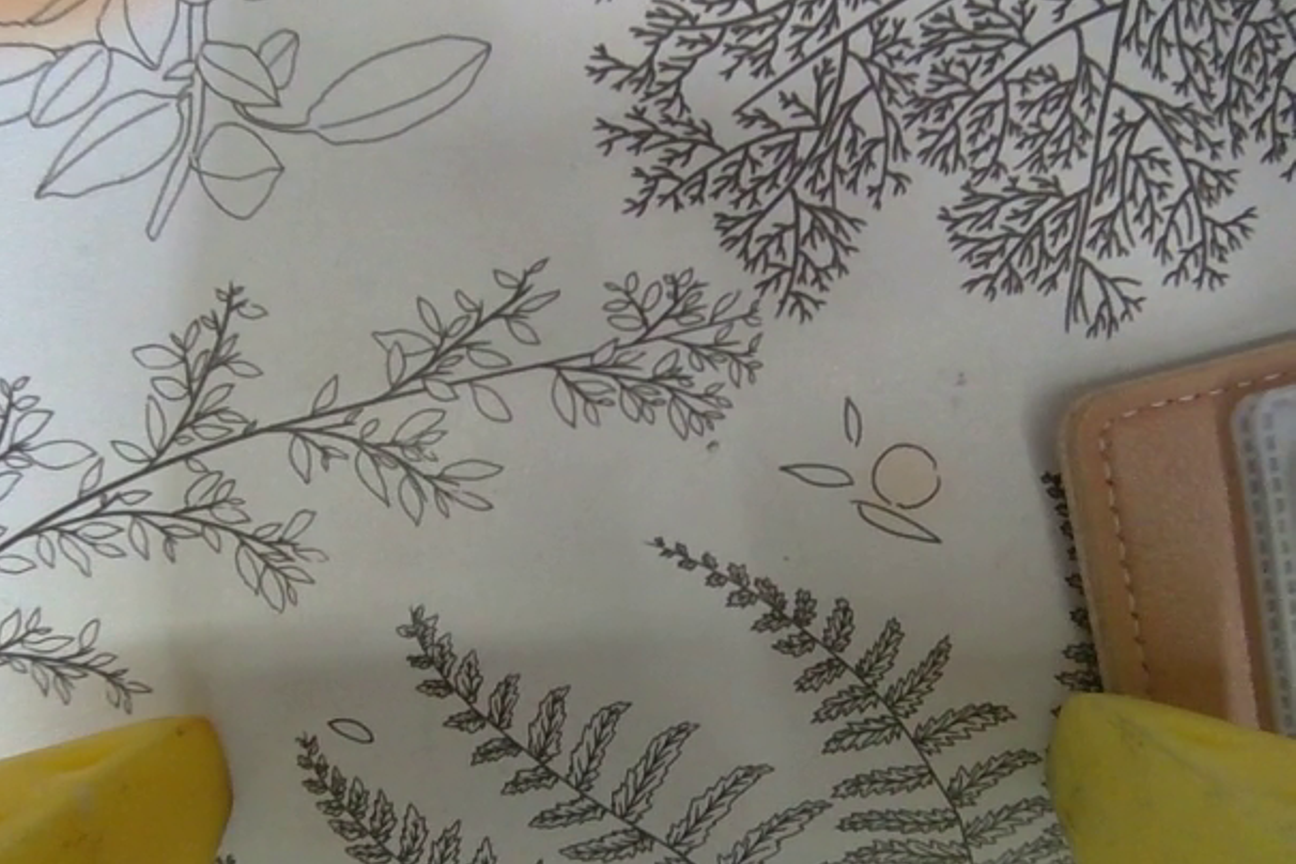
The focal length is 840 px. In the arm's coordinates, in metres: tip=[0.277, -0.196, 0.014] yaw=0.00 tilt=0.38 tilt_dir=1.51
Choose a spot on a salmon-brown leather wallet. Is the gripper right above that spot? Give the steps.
Salmon-brown leather wallet: at (1151, 463)
Going straight down, the gripper lands at: (634, 745)
Offset right in the image ≈ 0.055 m
Offset up in the image ≈ 0.032 m
Image right, in the arm's axes = (cos(yaw), sin(yaw)) = (cos(0.00), sin(0.00)) = (1.000, 0.000)
Image up, in the arm's axes = (-sin(yaw), cos(yaw)) = (0.000, 1.000)
Move = offset right × image right + offset up × image up = 0.055 × (1.000, 0.000) + 0.032 × (0.000, 1.000) = (0.055, 0.032) m
Goal = tip + move = (0.277, -0.196) + (0.055, 0.032) = (0.332, -0.164) m
Distance to move = √(0.055² + 0.032²) = 0.064 m
Lined up (within 0.02 m)? 0.064 ≥ 0.02, so no
